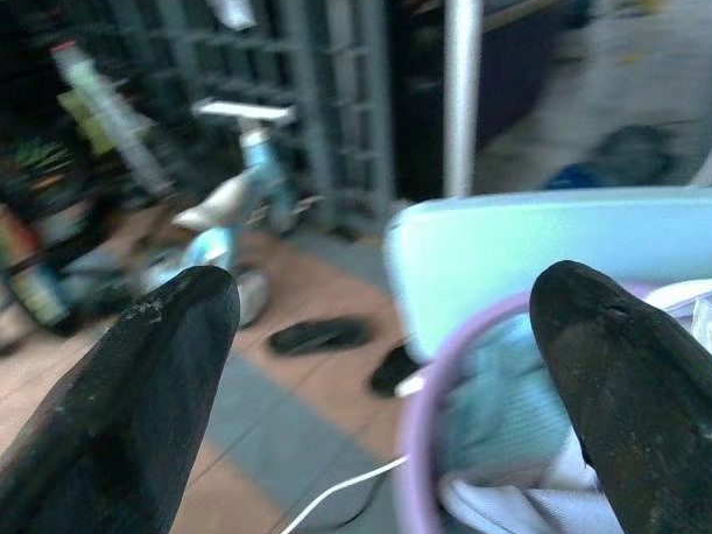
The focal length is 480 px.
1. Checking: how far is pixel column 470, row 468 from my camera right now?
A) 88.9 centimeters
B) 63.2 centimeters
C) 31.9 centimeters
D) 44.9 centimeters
C
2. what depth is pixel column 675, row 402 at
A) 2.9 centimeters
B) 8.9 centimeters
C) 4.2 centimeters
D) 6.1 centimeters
D
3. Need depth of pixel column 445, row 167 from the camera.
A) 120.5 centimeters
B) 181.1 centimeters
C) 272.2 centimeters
A
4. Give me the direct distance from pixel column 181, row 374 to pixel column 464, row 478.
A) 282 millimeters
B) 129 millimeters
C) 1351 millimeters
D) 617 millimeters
A
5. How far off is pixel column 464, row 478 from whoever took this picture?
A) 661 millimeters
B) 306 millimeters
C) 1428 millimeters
B
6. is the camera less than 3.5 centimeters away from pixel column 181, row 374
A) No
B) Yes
A
